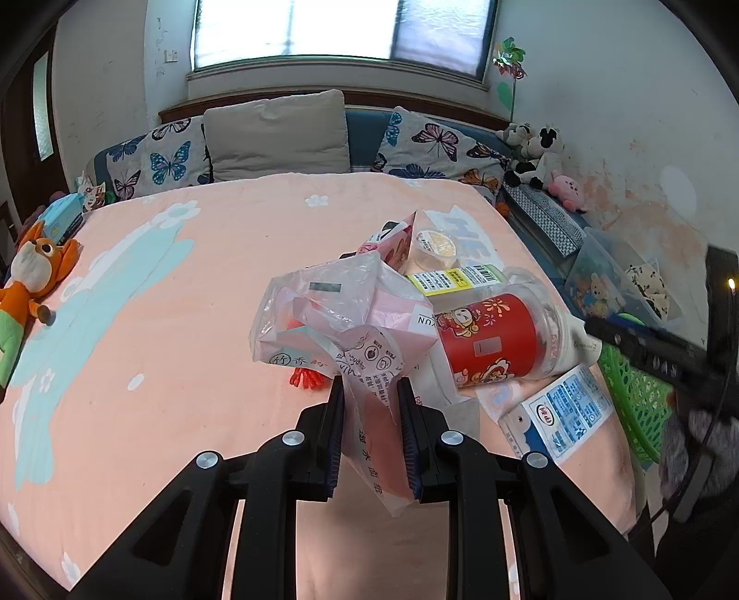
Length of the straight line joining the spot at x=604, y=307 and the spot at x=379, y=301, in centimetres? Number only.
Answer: 92.2
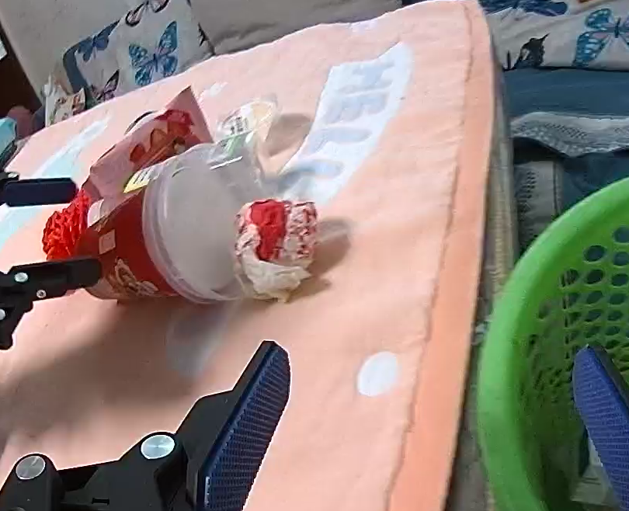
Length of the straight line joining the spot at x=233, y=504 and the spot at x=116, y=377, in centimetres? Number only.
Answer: 24.2
